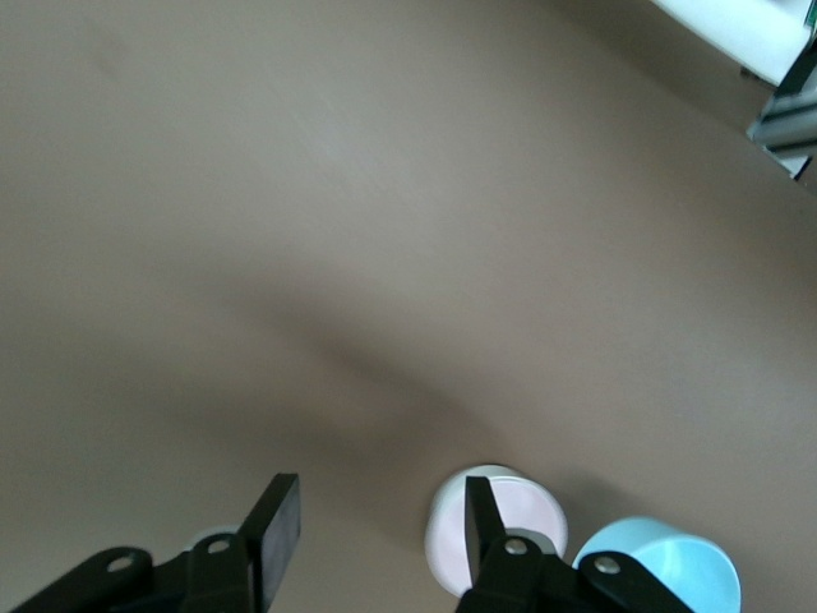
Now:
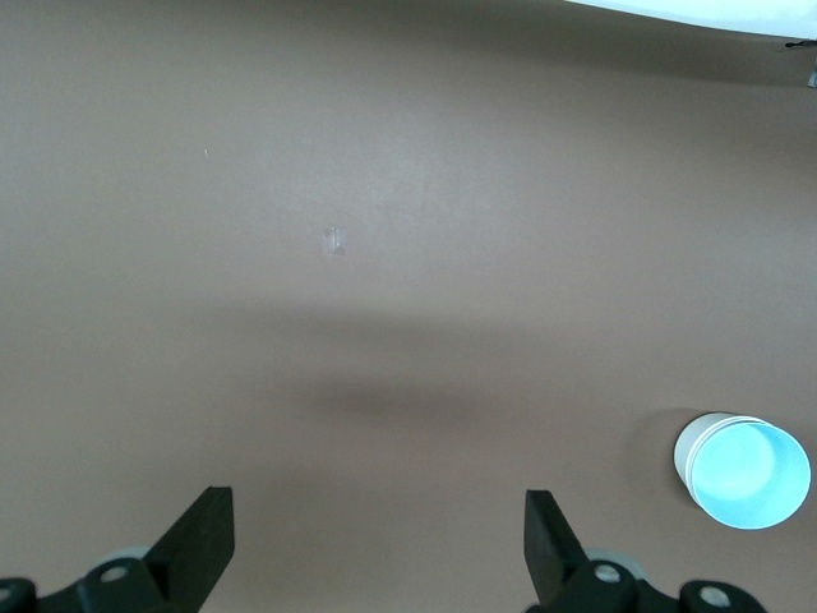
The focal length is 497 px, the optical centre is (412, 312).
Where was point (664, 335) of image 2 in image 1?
[475, 354]
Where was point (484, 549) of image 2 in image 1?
[167, 530]
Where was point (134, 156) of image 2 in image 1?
out of view
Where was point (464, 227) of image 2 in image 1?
[278, 119]
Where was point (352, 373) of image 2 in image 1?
[64, 246]
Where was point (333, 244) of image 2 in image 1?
[93, 63]
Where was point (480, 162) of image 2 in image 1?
[328, 45]
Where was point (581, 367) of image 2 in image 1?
[364, 353]
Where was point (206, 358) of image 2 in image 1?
out of view
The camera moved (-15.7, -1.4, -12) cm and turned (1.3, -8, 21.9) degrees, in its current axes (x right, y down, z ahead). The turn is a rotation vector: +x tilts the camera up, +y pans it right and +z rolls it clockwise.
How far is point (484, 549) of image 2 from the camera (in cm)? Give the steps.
Match in image 1: (167, 530)
Lens distortion: small
Corrected for the turn = (167, 530) rotated by (-1.3, 8, -21.9) degrees = (340, 594)
Parallax in x = 340 - 484 = -144 px
Pixels from centre = 340 - 412 = -72 px
Depth = (focal length * move right - pixels from centre * move ahead) / parallax = (497 * (-15.7) - (-72) * (-12)) / (-144) = (-7802.9 - 864) / (-144) = -8666.9 / (-144) = 60.2 cm
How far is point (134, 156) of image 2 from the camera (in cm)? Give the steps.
Match in image 1: out of view, so can't triangulate
Estimated depth ~ 50.9 cm
